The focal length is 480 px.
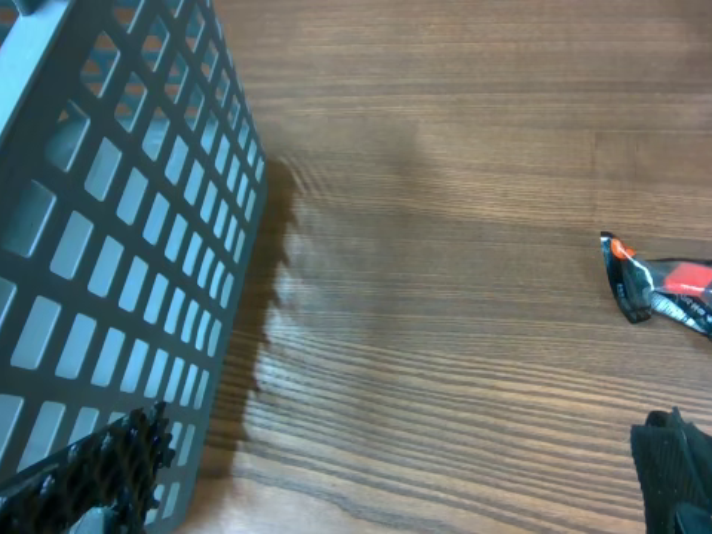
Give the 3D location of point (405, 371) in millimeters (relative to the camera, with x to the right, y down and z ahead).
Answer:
(39, 81, 372)

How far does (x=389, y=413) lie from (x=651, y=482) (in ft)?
0.943

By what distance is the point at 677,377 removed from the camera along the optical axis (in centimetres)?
33.2

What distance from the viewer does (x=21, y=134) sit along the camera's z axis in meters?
0.170

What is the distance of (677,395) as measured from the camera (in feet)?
1.075

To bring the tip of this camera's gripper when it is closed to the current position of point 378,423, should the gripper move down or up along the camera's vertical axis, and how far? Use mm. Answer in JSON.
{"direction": "down", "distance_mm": 84}

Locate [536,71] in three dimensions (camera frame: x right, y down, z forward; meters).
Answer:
(0.178, -0.193, 0.459)

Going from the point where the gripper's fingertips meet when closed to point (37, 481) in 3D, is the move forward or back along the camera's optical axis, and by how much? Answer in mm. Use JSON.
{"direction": "back", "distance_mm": 24}

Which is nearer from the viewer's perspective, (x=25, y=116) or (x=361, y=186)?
(x=25, y=116)

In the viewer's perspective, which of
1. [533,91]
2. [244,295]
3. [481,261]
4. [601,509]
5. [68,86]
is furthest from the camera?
[533,91]

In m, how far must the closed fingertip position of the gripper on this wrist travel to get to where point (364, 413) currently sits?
0.281

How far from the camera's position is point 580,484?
1.047ft

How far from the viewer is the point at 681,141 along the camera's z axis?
40.3 centimetres

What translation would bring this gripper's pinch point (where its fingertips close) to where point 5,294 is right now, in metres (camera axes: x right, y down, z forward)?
(-0.126, -0.025, 0.078)

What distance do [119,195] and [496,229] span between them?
28.7 centimetres

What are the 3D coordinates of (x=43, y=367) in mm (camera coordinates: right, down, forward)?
(-119, 38, 194)

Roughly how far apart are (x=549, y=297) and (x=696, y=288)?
10.4 centimetres

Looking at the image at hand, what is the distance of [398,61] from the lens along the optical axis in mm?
493

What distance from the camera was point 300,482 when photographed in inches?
14.00

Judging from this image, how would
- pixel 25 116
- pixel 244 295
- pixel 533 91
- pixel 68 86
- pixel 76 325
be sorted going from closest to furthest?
pixel 25 116, pixel 68 86, pixel 76 325, pixel 244 295, pixel 533 91

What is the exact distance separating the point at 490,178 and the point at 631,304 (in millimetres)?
159

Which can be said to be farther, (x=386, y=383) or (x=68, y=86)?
(x=386, y=383)

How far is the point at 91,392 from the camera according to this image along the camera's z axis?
0.223 metres

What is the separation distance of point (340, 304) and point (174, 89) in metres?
0.205

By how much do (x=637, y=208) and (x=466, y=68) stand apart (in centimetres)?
21.5

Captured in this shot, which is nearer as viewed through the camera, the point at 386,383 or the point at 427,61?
the point at 386,383

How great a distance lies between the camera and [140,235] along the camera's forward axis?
24.6 centimetres
